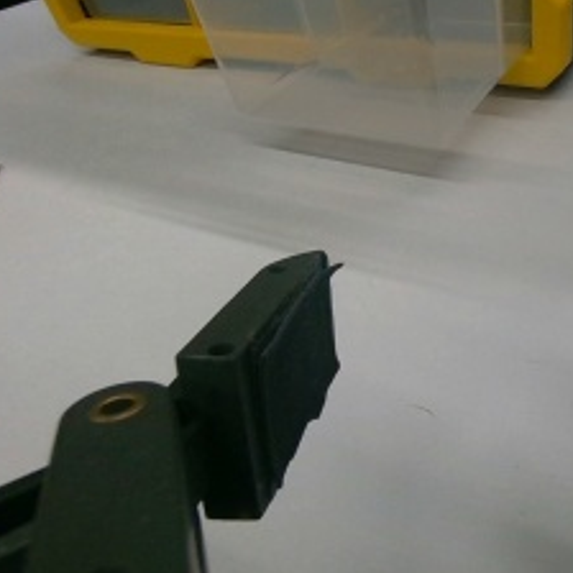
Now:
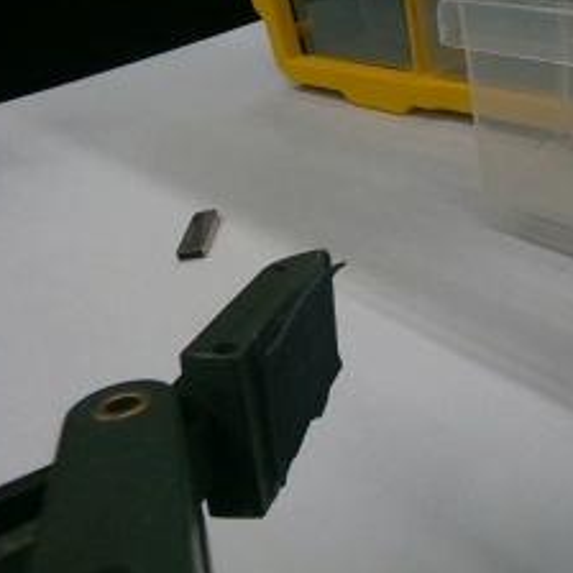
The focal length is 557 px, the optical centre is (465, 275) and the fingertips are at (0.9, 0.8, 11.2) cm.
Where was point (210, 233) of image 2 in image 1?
out of view
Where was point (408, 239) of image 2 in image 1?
[184, 162]
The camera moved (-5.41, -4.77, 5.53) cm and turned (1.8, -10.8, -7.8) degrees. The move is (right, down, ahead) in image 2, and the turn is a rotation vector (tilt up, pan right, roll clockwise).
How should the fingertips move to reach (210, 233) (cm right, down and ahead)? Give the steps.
Same point in image 1: out of view, so can't triangulate
Estimated depth ≈ 25.9 cm
Right of the camera ≈ -12.0 cm
Down from the camera ≈ -1.9 cm
Offset = (right, down, depth) − fingertips = (-12.0, -1.9, 25.9) − (0.9, 0.8, 11.2) = (-12.9, -2.7, 14.7) cm
Between the fingers? no
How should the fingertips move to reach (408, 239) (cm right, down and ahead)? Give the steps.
Same point in image 1: (184, 162)
Lens distortion: small
Corrected for the turn = (184, 162) rotated by (-1.8, 10.8, 7.8) degrees = (322, 160)
Parallax in x = 322 − 408 = -86 px
Pixels from centre = 322 − 465 = -143 px
Depth = (focal length × move right − pixels from centre × move ahead) ÷ parallax = (557 × (-5.41) − (-143) × 5.53) ÷ (-86) = (-3013.37 − (-790.79)) ÷ (-86) = -2222.58 ÷ (-86) = 25.8 cm
Right of the camera = (x − centre x) × depth ÷ focal length = (408 − 465) × 25.8 ÷ 557 = -2.6 cm
Down from the camera = (y − centre y) × depth ÷ focal length = (239 − 275) × 25.8 ÷ 557 = -1.7 cm
Offset = (right, down, depth) − fingertips = (-2.6, -1.7, 25.8) − (0.9, 0.8, 11.2) = (-3.5, -2.5, 14.6) cm
Between the fingers? no
